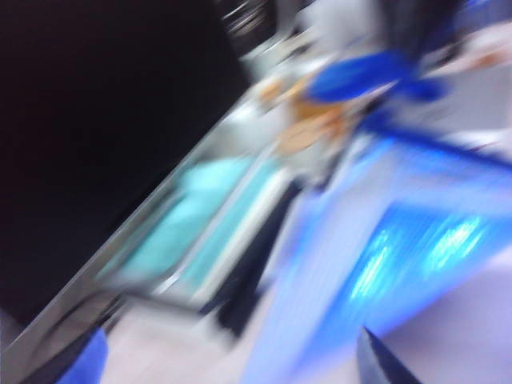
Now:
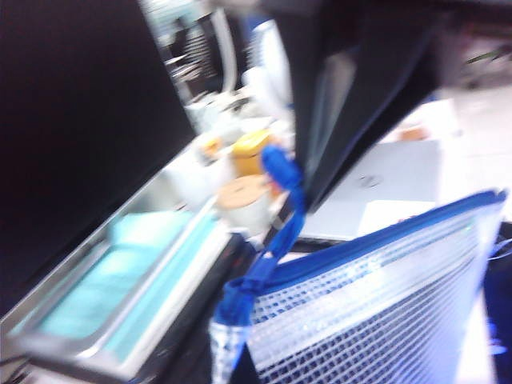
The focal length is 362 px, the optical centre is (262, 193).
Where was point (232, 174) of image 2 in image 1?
[291, 119]
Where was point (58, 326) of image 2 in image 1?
[142, 261]
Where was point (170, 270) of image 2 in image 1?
[235, 211]
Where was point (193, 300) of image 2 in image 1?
[258, 238]
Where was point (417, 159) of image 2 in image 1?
[494, 86]
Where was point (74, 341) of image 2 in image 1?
[156, 272]
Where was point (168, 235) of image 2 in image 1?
[232, 180]
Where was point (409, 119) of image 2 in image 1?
[485, 44]
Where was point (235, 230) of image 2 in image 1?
[296, 173]
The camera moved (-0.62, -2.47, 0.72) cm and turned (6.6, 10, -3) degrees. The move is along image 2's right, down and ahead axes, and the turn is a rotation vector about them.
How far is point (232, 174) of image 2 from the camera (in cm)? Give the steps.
Same point in image 1: (291, 119)
Lens distortion: small
Without the rotation = (291, 119) rotated by (-6.6, -10, 3) degrees = (230, 162)
Shift in y = 162 − 174 = -12 px
Pixels from centre = 162 − 193 = -31 px
Depth = (focal length × move down − pixels from centre × move ahead) / shift = (362 × (-2.47) − (-31) × 0.72) / (-12) = (-894.14 − (-22.32)) / (-12) = -871.82 / (-12) = 72.7 cm
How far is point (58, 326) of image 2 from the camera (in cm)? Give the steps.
Same point in image 1: (142, 261)
Lens distortion: small
Without the rotation = (142, 261) rotated by (-6.6, -10, 3) degrees = (57, 304)
Shift in y = 304 − 326 = -22 px
Pixels from centre = 304 − 193 = 111 px
Depth = (focal length × move down − pixels from centre × move ahead) / shift = (362 × (-2.47) − 111 × 0.72) / (-22) = (-894.14 − 79.92) / (-22) = -974.06 / (-22) = 44.3 cm
